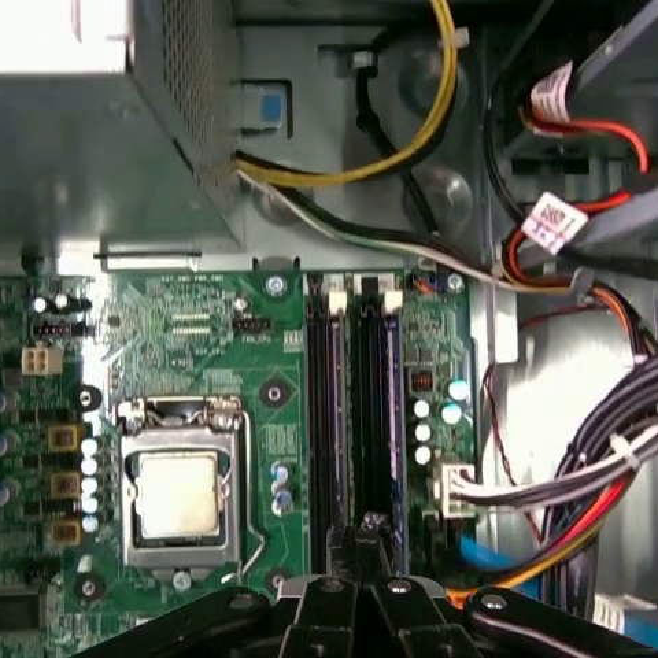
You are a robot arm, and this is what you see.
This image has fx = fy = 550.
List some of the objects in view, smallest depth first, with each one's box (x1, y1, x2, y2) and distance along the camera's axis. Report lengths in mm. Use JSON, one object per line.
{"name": "red cable", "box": [573, 191, 632, 214], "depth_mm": 157}
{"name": "yellow cable", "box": [239, 0, 458, 188], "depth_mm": 165}
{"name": "red cable", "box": [558, 477, 632, 546], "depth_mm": 168}
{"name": "red cable", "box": [529, 107, 648, 174], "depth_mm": 175}
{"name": "blue cable", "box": [459, 536, 540, 599], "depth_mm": 190}

